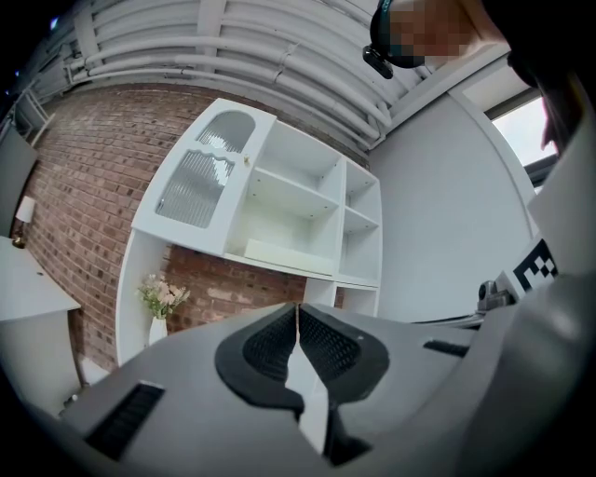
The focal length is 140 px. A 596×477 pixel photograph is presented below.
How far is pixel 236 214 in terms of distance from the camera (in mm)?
436

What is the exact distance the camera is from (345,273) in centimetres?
83.3

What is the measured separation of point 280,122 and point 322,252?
652 mm

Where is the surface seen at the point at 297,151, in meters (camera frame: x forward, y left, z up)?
(0.715, 0.001, 0.475)

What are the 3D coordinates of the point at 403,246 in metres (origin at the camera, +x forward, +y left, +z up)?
(0.880, -0.772, -0.074)

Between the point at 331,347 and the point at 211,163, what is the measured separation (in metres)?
0.548

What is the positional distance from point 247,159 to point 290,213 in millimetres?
375

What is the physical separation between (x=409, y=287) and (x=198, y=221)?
1159mm

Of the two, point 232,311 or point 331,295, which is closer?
point 331,295

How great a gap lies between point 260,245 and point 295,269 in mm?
143

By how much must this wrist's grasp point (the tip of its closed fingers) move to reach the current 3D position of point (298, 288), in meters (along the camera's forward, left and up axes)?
(0.656, 0.003, -0.242)

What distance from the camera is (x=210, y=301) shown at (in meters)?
0.573

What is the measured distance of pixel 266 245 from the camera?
1.403 ft

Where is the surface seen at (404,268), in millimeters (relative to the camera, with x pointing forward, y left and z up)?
(823, -740, -226)

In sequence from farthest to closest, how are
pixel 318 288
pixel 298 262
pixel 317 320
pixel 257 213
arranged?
pixel 257 213, pixel 318 288, pixel 298 262, pixel 317 320

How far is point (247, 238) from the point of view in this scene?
0.639 m

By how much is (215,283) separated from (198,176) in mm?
482

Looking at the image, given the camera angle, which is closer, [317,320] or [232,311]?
[317,320]

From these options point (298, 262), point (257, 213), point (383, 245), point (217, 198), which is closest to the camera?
point (217, 198)

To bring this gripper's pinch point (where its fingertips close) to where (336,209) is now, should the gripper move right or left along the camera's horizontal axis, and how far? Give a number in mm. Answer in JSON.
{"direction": "right", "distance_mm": 168}

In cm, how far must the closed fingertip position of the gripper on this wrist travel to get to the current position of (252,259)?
33.2

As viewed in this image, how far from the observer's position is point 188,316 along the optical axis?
0.512 m

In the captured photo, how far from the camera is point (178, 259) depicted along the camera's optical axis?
1.794 feet

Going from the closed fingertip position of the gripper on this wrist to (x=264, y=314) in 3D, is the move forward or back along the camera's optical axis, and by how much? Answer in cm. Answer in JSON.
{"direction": "back", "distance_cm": 2.4}

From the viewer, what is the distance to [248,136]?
0.468 m

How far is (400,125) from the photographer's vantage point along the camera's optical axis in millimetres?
1056

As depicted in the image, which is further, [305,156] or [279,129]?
[305,156]
